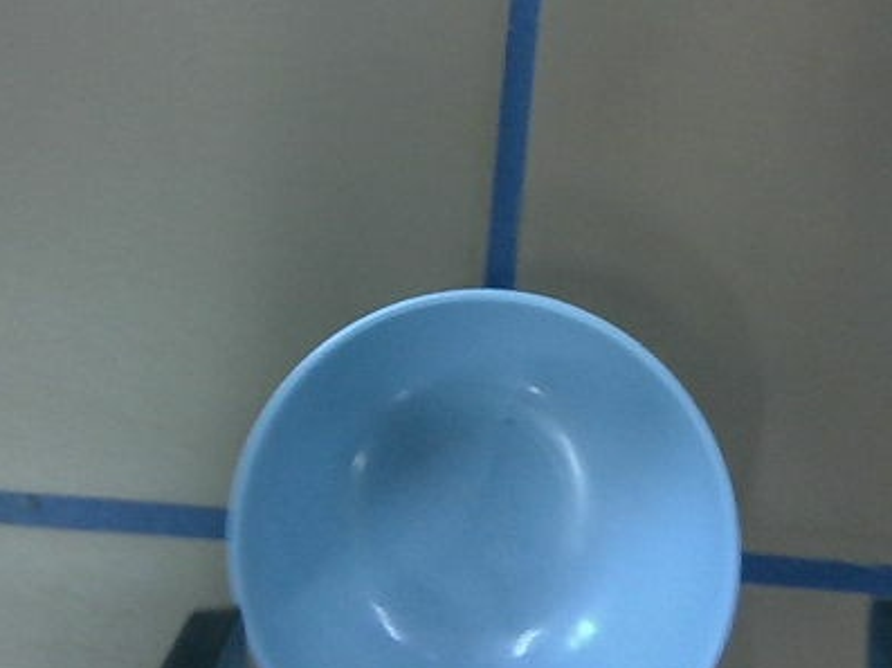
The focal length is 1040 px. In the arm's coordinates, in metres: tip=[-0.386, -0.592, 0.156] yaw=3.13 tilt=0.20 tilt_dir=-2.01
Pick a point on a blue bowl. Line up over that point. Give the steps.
Blue bowl: pixel (486, 513)
Spot straight below the gripper: (471, 476)
Gap right in the image ≈ 0.004 m
Gap up in the image ≈ -0.012 m
Image right, in the arm's axes = (cos(yaw), sin(yaw)) = (cos(3.13), sin(3.13)) = (-1.000, 0.012)
Image up, in the arm's axes = (-sin(yaw), cos(yaw)) = (-0.012, -1.000)
Move = gap right * image right + gap up * image up = 0.004 * (-1.000, 0.012) + (-0.012) * (-0.012, -1.000) = (-0.004, 0.012) m
New position = tip + move = (-0.386, -0.592) + (-0.004, 0.012) = (-0.390, -0.580) m
Distance to move = sqrt((-0.004)^2 + 0.012^2) = 0.013 m
Lined up already (within 0.02 m)? 0.013 < 0.02, so yes
